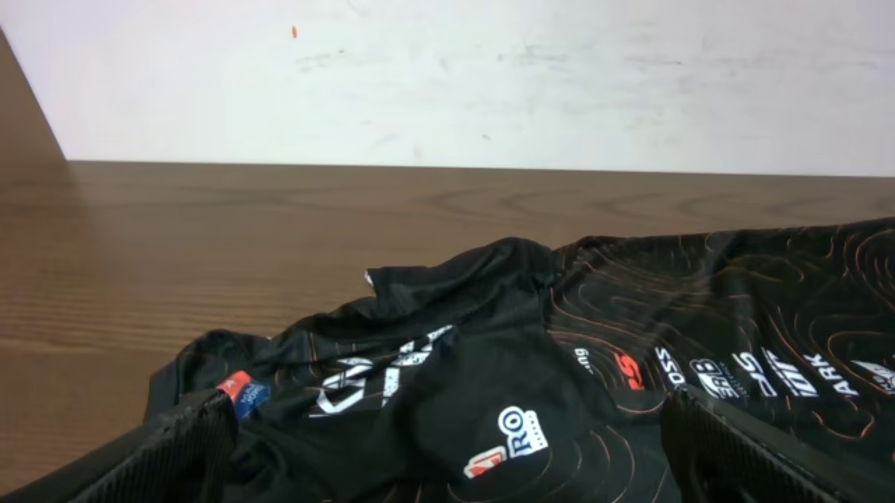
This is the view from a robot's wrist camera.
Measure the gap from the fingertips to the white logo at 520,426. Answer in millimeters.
That's about 201 millimeters.
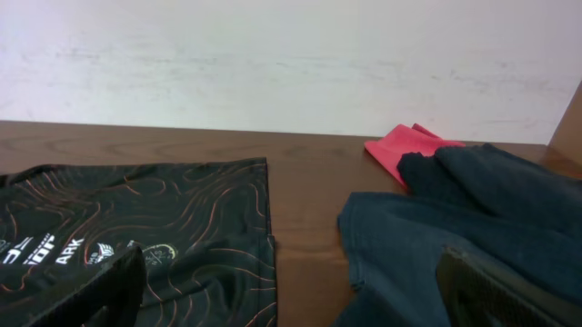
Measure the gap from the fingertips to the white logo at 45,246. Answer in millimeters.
That's about 360 millimeters.
